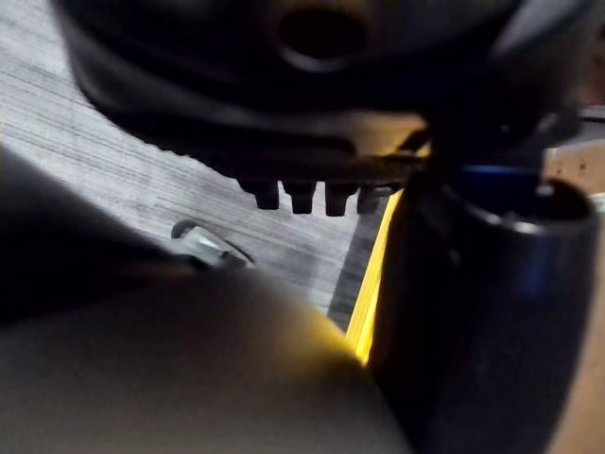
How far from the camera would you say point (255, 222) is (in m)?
0.708

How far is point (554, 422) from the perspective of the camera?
0.047 m

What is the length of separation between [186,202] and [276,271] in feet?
0.891

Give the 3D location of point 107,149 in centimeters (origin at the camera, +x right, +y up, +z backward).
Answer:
(-43.6, 19.3, -59.0)

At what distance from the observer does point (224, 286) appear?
6.1 cm

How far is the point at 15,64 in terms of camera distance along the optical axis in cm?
51.9

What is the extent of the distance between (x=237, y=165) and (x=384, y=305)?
44 mm

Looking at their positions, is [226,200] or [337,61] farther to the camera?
[226,200]

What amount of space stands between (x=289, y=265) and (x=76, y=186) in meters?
0.488

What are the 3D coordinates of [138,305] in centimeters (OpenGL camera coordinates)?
(-2.8, -1.0, -4.5)

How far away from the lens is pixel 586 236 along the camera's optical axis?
0.040 metres

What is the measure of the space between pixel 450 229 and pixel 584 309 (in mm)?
23

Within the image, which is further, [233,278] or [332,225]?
[332,225]

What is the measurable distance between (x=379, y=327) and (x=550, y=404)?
30mm

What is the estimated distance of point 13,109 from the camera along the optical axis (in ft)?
1.725

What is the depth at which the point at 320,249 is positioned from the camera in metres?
0.786

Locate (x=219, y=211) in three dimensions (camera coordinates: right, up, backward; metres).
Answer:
(-0.229, 0.073, -0.674)

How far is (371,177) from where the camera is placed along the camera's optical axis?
0.204ft

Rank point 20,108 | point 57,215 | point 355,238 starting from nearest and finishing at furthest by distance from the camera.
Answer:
1. point 57,215
2. point 20,108
3. point 355,238

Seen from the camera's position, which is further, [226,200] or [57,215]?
[226,200]

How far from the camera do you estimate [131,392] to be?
0.134 feet

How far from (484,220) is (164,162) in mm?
708

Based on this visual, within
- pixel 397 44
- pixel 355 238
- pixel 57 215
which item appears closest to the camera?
pixel 397 44
